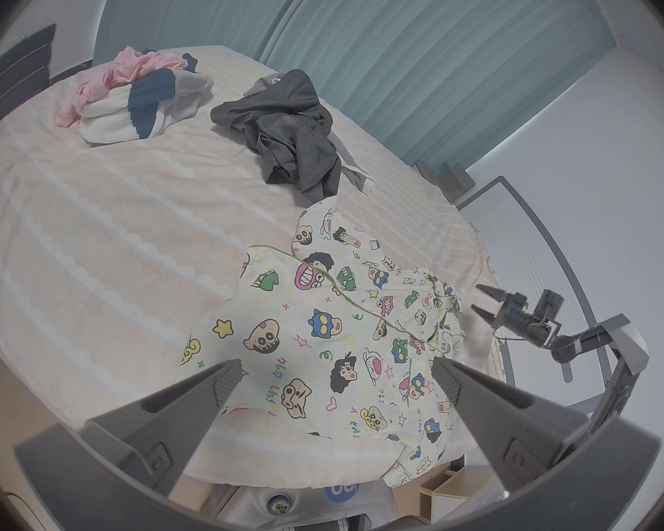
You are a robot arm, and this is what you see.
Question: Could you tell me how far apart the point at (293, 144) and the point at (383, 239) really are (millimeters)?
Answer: Approximately 321 millimeters.

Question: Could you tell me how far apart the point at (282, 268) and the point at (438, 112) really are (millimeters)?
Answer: Approximately 1589 millimeters.

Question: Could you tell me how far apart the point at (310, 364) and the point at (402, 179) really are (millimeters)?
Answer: Approximately 977 millimeters.

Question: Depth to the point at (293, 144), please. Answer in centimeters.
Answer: Approximately 34.8 centimeters.

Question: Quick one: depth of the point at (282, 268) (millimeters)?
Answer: The camera is 308 millimeters from the point at (282, 268).

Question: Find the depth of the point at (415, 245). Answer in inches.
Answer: Its depth is about 24.8 inches.

